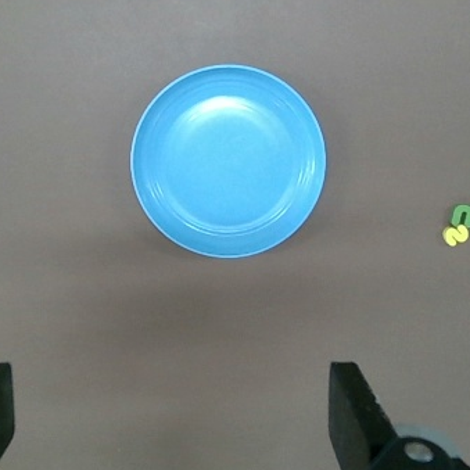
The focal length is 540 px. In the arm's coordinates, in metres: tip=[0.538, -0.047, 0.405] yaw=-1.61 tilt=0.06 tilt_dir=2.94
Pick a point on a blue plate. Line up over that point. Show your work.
Blue plate: pixel (228, 147)
Where the gripper would land: (200, 173)
Gap right in the picture ≈ 0.029 m
Gap up in the picture ≈ 0.026 m
Picture right, in the arm's axes = (cos(yaw), sin(yaw)) = (cos(-1.61), sin(-1.61)) = (-0.039, -0.999)
Picture up, in the arm's axes = (-sin(yaw), cos(yaw)) = (0.999, -0.039)
Move = gap right · picture right + gap up · picture up = 0.029 · (-0.039, -0.999) + 0.026 · (0.999, -0.039) = (0.025, -0.030) m
Target = tip + move = (0.538, -0.047) + (0.025, -0.030) = (0.563, -0.077) m
Distance to move = √(0.025² + (-0.030)²) = 0.039 m
Lined up already (within 0.02 m)? 0.039 ≥ 0.02, so no
